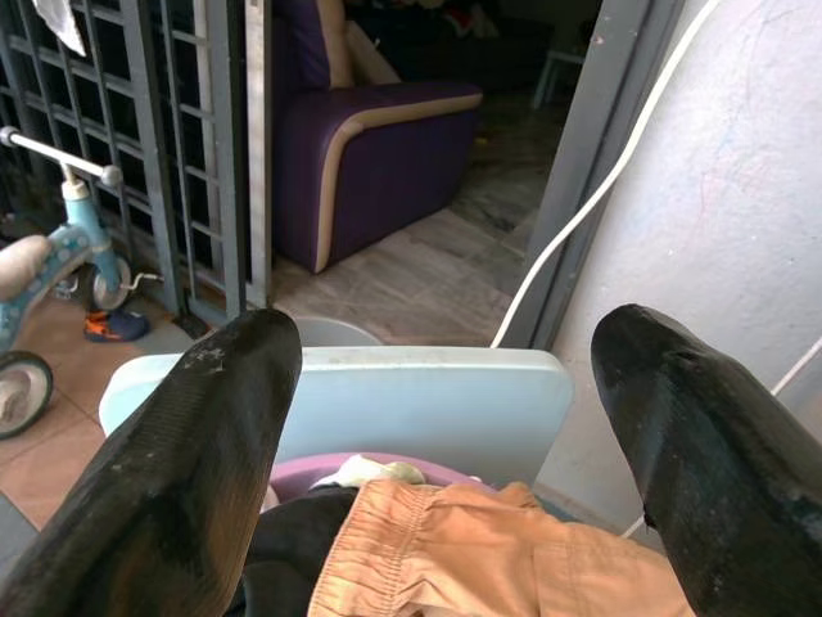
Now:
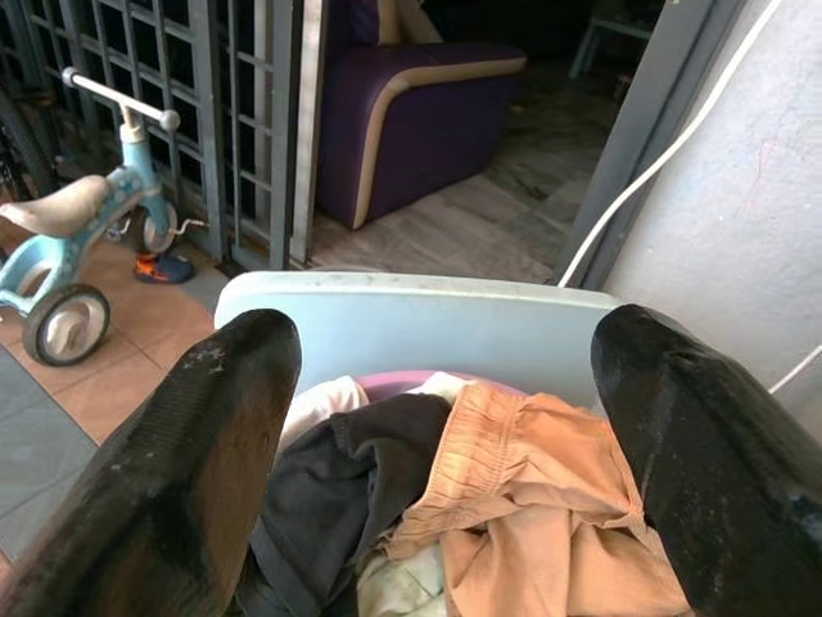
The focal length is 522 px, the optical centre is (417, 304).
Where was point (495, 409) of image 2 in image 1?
[398, 510]
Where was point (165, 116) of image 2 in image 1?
[106, 172]
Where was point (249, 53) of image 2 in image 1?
[193, 105]
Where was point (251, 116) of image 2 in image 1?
[199, 167]
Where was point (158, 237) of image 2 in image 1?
[109, 293]
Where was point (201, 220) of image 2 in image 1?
[154, 273]
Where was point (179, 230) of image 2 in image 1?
[131, 285]
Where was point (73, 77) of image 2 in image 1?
[11, 137]
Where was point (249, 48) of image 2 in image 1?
[193, 100]
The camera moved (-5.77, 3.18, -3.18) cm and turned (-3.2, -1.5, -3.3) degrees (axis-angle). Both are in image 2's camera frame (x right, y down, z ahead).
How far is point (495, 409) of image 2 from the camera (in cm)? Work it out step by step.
In image 1: (398, 510)
Lens distortion: small
Without the rotation = (398, 510) rotated by (3.2, 1.5, 3.3) degrees = (401, 476)
Shift in x = 401 - 495 = -94 px
Pixels from centre = 401 - 417 = -16 px
Depth = (focal length × move right - pixels from centre × move ahead) / shift = (522 × (-5.77) - (-16) × (-3.18)) / (-94) = (-3011.94 - 50.88) / (-94) = -3062.82 / (-94) = 32.6 cm
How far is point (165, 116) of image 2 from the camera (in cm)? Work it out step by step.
In image 1: (106, 172)
Lens distortion: small
Without the rotation = (106, 172) rotated by (3.2, 1.5, 3.3) degrees = (128, 125)
Shift in x = 128 - 165 = -37 px
Pixels from centre = 128 - 417 = -289 px
Depth = (focal length × move right - pixels from centre × move ahead) / shift = (522 × (-5.77) - (-289) × (-3.18)) / (-37) = (-3011.94 - 919.02) / (-37) = -3930.96 / (-37) = 106.2 cm
